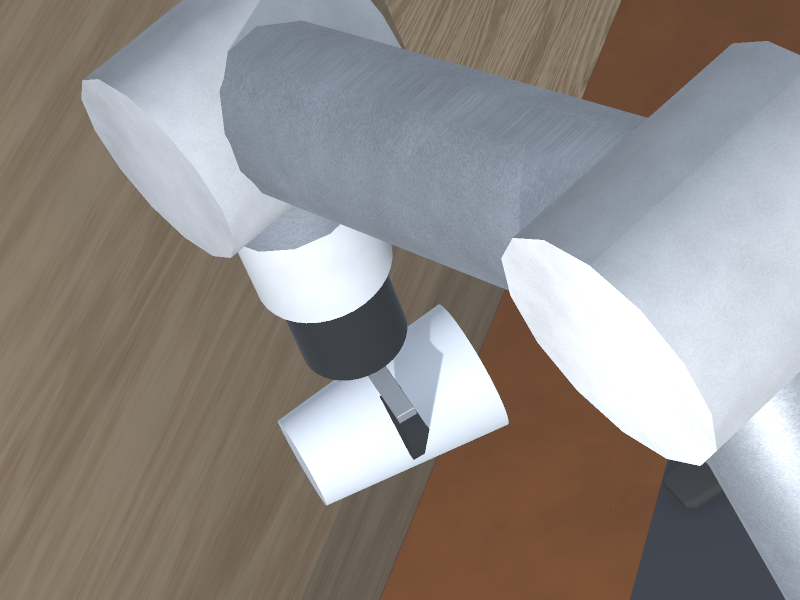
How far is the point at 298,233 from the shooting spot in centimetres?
127.0

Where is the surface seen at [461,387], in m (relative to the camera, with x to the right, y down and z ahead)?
(0.034, 0.048, 1.422)

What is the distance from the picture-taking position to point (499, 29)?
2.955m

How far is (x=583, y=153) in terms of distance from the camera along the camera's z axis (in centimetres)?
98.6

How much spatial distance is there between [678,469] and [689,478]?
11mm

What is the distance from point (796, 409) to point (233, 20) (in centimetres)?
37.6

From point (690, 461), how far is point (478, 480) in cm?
67.2

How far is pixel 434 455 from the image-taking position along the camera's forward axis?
4.745 ft

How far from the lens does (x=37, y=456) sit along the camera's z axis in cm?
169.0

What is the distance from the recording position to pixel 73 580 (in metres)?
1.729

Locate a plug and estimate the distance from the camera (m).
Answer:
[692, 484], 1.557 m

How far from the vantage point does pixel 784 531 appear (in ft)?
3.267

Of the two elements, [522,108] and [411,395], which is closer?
[522,108]

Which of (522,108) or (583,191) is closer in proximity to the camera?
(583,191)

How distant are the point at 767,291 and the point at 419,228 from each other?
0.199 metres

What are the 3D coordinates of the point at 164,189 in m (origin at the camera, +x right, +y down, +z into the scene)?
(-0.114, -0.053, 1.248)

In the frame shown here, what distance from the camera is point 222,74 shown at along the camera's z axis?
3.918 ft

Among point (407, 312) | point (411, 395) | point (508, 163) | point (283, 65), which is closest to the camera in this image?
point (508, 163)
